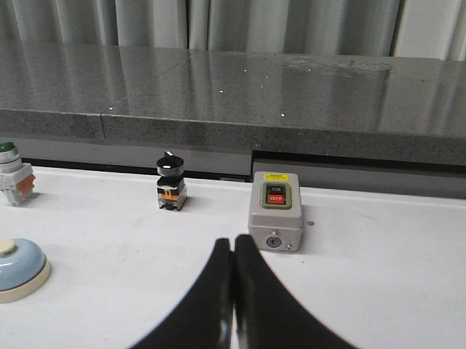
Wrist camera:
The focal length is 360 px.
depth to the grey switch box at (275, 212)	38.5cm
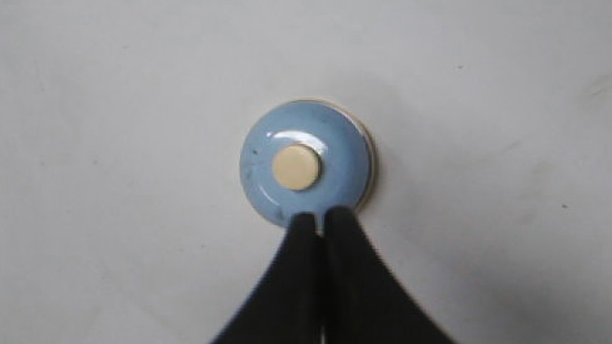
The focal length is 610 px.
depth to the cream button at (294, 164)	25.6cm
